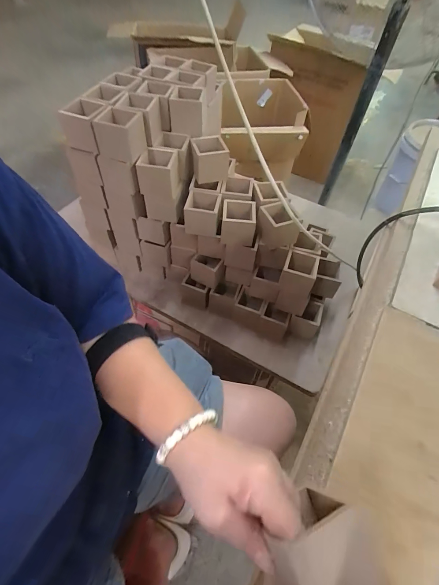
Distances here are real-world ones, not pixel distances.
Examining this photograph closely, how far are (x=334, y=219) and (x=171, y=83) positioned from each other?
62.0 cm

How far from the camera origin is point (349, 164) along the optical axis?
186.8cm

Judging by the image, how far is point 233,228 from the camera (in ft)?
1.901

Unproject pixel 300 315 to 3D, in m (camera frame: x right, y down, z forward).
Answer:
(0.171, 0.049, 0.653)

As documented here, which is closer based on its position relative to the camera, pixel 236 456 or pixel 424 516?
pixel 236 456

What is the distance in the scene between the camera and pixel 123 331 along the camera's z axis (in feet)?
0.987

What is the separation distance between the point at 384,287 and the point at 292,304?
0.203 metres

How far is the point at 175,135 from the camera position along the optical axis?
0.610 metres

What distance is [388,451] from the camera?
325mm

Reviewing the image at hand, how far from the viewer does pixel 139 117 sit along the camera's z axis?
1.758 ft

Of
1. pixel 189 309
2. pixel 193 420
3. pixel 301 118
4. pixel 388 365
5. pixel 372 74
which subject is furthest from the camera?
pixel 301 118

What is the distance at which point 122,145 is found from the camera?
1.711 ft

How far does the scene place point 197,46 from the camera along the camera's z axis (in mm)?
1376

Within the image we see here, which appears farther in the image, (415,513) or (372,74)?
(372,74)

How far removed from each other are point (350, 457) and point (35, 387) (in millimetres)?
304

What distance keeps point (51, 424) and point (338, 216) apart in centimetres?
97.0

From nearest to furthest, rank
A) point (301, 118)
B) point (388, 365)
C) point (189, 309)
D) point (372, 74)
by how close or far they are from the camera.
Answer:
point (388, 365)
point (189, 309)
point (372, 74)
point (301, 118)

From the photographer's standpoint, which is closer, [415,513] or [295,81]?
[415,513]

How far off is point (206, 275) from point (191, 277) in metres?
0.047

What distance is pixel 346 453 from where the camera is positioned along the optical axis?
0.324 metres

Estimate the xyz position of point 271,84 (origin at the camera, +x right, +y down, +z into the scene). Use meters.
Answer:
(0.208, -0.830, 1.233)

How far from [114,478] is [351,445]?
0.247 meters

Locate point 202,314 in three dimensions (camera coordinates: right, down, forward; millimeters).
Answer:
(-38, 50, 715)
